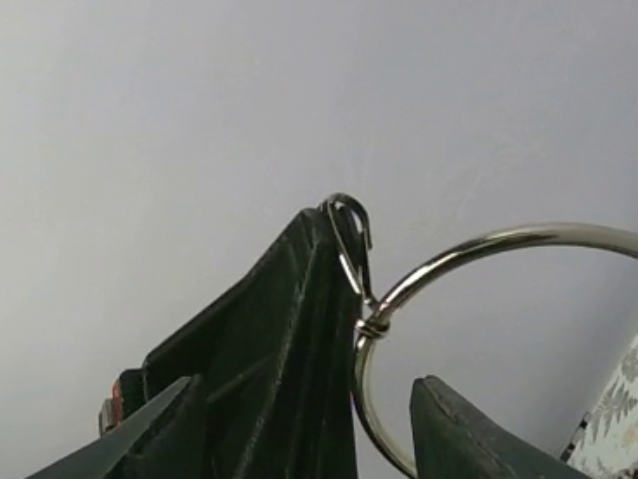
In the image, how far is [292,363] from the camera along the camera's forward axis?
0.501 ft

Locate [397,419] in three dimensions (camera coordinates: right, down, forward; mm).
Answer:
(92, 209, 775)

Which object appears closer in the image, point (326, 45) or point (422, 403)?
point (422, 403)

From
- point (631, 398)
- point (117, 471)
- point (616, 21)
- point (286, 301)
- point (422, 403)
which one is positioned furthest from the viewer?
point (616, 21)

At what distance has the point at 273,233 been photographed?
0.734 meters

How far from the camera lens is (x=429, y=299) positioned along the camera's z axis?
763 millimetres

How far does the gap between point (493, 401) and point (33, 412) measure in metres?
0.523

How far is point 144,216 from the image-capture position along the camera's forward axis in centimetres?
72.1

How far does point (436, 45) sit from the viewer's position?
735 mm

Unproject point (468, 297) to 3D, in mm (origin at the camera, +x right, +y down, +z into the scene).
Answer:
(169, 66, 767)

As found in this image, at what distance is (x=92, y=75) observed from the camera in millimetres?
702

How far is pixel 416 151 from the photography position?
29.32 inches

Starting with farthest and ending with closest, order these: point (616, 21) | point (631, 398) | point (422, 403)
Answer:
point (616, 21), point (631, 398), point (422, 403)

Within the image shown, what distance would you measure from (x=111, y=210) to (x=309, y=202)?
20.8cm

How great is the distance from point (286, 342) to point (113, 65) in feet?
2.031

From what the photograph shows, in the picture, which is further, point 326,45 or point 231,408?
point 326,45

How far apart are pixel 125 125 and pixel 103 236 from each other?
0.386ft

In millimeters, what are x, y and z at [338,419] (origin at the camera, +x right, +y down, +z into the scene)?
(5, 43, 161)

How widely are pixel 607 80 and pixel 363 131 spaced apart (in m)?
0.272

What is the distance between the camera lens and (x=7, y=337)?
0.721 metres

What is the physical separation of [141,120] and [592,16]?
0.488 m

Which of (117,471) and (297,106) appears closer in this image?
(117,471)

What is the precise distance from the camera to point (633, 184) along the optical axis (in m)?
0.768
